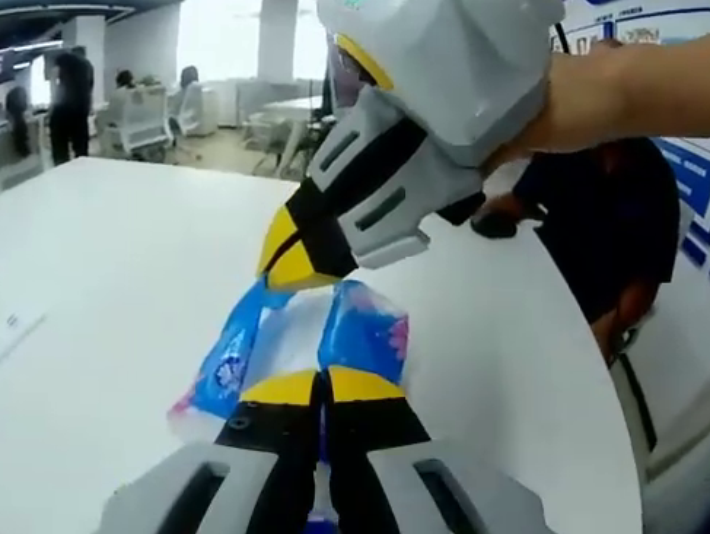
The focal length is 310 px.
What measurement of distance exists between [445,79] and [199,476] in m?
0.117

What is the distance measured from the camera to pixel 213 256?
1.053 feet

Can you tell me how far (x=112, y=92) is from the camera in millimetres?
1718

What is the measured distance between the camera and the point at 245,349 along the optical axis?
0.138m

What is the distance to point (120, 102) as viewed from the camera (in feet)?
5.618

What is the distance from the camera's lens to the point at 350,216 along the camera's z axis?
14.1 centimetres

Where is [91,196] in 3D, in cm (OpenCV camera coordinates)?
(-48.2, -11.6, 40.1)

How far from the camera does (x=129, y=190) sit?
17.28 inches

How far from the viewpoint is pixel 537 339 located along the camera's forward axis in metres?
0.274

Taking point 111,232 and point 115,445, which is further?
point 111,232

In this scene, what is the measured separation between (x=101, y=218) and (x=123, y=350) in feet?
0.938

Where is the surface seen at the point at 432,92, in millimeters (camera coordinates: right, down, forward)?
(24, -51, 80)

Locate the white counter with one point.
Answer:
[64,321]

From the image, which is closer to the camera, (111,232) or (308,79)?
(111,232)

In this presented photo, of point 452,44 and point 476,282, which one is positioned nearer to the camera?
point 452,44

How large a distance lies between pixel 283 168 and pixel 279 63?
293.3 cm

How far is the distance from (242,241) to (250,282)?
0.081 metres

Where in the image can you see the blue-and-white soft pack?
(283,343)

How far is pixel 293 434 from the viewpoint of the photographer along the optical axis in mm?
70
